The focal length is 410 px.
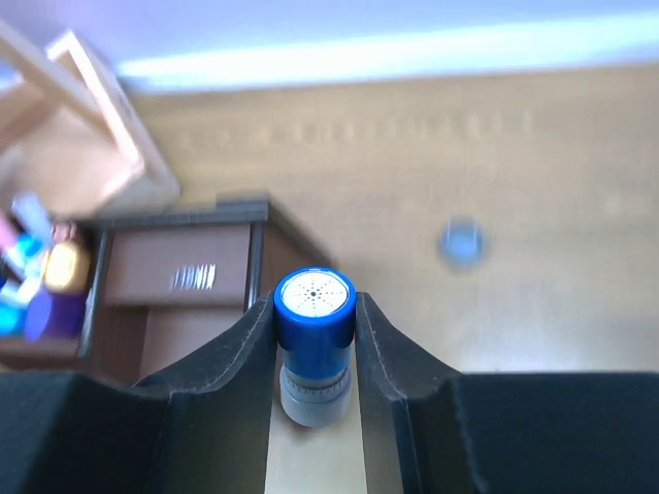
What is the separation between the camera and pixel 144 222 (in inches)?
9.04

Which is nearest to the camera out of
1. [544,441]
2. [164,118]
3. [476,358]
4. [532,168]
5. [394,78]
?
[544,441]

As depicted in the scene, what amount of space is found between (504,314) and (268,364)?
0.236 meters

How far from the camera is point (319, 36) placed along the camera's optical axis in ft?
1.350

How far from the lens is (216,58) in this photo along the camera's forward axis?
0.460 m

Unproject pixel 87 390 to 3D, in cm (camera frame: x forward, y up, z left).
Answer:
(3.9, -1.4, 2.3)

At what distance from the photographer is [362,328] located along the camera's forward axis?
0.107m

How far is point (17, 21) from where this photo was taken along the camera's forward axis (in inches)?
17.83

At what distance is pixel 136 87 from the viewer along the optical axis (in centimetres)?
48.9

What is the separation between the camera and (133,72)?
0.490 metres

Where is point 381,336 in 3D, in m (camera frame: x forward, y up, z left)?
(0.099, -0.022, -0.013)

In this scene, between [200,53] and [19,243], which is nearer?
[19,243]

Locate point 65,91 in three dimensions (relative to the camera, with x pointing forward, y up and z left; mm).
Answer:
(367, 142, 240)

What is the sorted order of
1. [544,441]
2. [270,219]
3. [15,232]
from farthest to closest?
[15,232] > [270,219] > [544,441]

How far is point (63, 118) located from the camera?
486mm

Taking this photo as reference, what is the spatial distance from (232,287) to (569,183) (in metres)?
0.272

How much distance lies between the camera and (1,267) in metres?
0.241

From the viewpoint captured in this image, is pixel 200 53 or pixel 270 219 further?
pixel 200 53

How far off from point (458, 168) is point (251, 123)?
0.215 meters

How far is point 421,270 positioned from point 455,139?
0.123 meters

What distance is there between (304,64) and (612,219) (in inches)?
12.71

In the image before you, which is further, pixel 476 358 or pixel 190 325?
pixel 476 358

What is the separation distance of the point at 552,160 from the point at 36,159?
54.8 centimetres
